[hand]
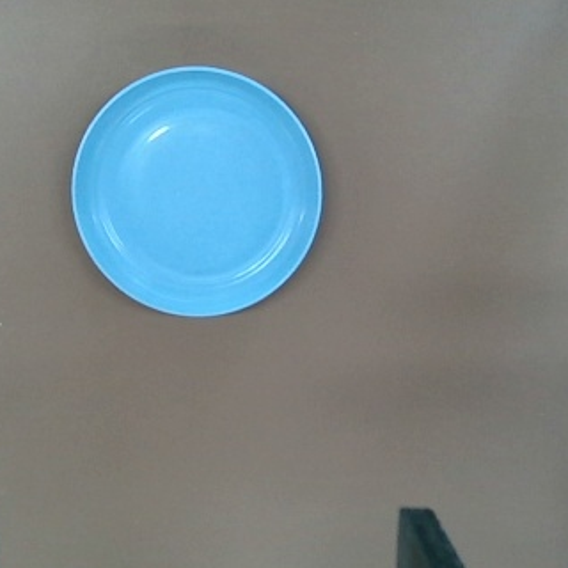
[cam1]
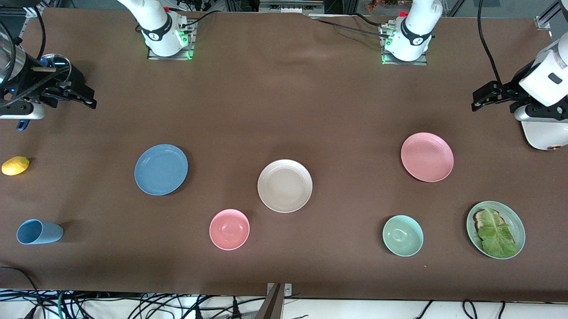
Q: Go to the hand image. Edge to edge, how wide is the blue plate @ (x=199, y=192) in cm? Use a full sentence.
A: The estimated width of the blue plate @ (x=199, y=192) is 20.2 cm.
